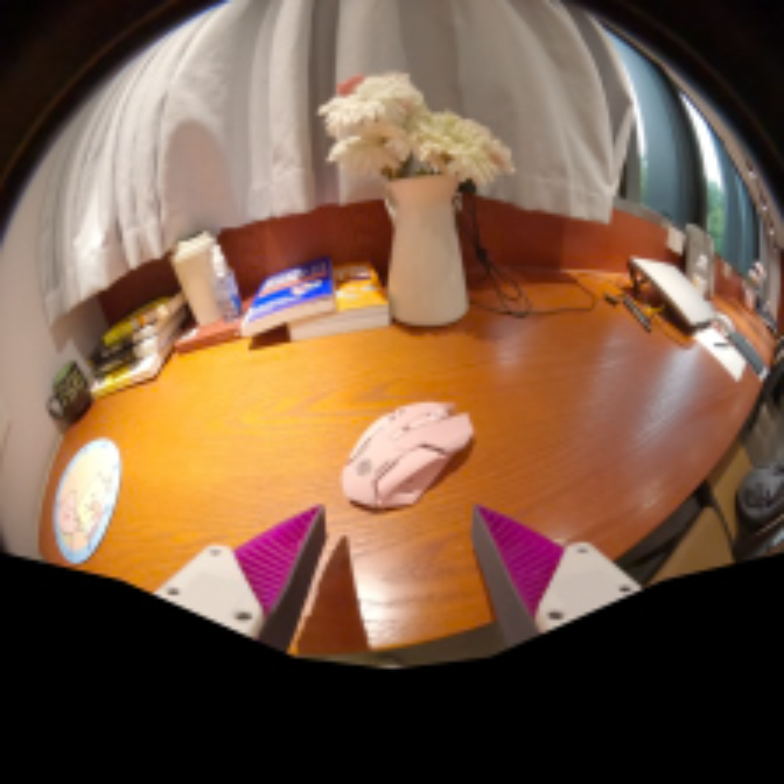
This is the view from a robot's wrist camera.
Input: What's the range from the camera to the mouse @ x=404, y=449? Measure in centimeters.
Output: 22.9 centimetres
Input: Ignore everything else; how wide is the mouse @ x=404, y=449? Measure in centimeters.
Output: 6.8 centimetres
